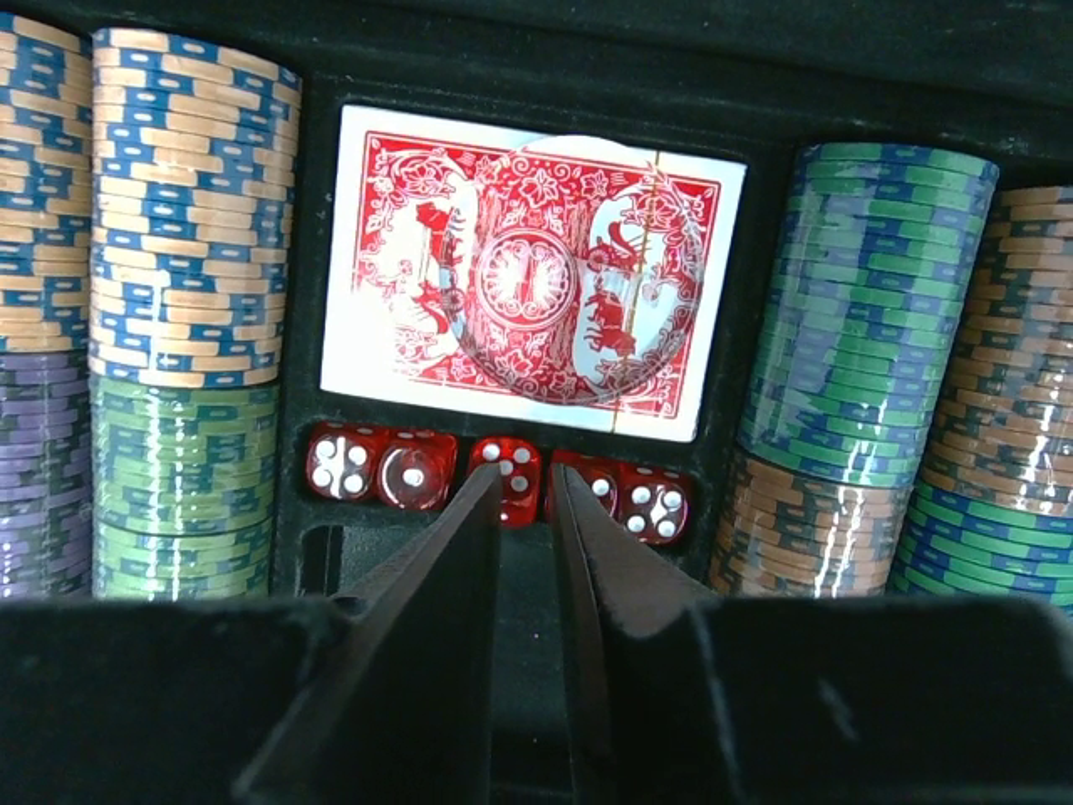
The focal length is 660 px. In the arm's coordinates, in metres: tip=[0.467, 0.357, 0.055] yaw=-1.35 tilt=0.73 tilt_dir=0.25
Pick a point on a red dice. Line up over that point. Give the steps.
Red dice: at (344, 453)
Going straight down, the gripper lands at: (525, 467)
Gap right in the picture ~ -0.044 m
Gap up in the picture ~ 0.004 m
Picture right, in the arm's axes = (cos(yaw), sin(yaw)) = (cos(-1.35), sin(-1.35)) = (0.219, -0.976)
Picture up, in the arm's axes = (-sin(yaw), cos(yaw)) = (0.976, 0.219)
Move = gap right * picture right + gap up * picture up = -0.044 * (0.219, -0.976) + 0.004 * (0.976, 0.219) = (-0.006, 0.044) m
New position = tip + move = (0.467, 0.357) + (-0.006, 0.044) = (0.461, 0.401) m
Distance to move = sqrt((-0.006)**2 + 0.044**2) = 0.044 m
Lined up already (within 0.02 m)? 0.044 >= 0.02, so no
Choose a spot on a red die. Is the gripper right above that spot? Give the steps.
Red die: at (414, 473)
Going straight down, the gripper lands at: (525, 467)
Gap right in the picture ~ -0.027 m
Gap up in the picture ~ -0.001 m
Picture right, in the arm's axes = (cos(yaw), sin(yaw)) = (cos(-1.35), sin(-1.35)) = (0.219, -0.976)
Picture up, in the arm's axes = (-sin(yaw), cos(yaw)) = (0.976, 0.219)
Move = gap right * picture right + gap up * picture up = -0.027 * (0.219, -0.976) + (-0.001) * (0.976, 0.219) = (-0.007, 0.026) m
New position = tip + move = (0.467, 0.357) + (-0.007, 0.026) = (0.460, 0.383) m
Distance to move = sqrt((-0.007)**2 + 0.026**2) = 0.027 m
Lined up (within 0.02 m)? 0.027 >= 0.02, so no
